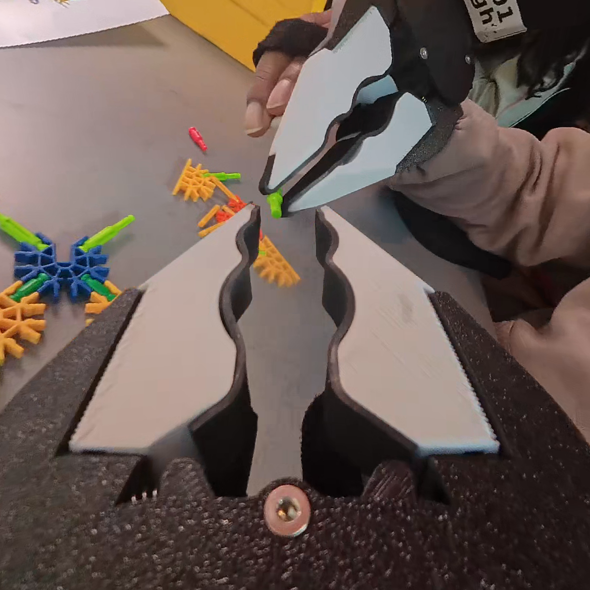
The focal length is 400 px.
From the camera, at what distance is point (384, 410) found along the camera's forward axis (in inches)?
2.82

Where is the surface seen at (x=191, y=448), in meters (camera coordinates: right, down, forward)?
(-0.017, 0.024, 0.069)

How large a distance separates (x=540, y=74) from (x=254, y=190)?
0.913 m

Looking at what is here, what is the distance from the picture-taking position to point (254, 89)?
0.630ft

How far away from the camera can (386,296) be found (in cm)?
9.5

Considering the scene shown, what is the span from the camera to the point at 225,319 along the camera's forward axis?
8.8 cm

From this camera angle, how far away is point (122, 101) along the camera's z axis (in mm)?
282

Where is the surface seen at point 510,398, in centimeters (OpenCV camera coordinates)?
(3.8, 1.8, 7.4)

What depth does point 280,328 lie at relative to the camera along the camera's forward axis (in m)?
0.241

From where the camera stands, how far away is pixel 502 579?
0.050 meters

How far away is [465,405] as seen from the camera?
2.86 inches

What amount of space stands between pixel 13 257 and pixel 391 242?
0.966ft

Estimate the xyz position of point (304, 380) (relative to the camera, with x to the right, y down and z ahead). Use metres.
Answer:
(0.005, 0.046, 0.229)

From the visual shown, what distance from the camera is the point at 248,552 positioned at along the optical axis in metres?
0.052
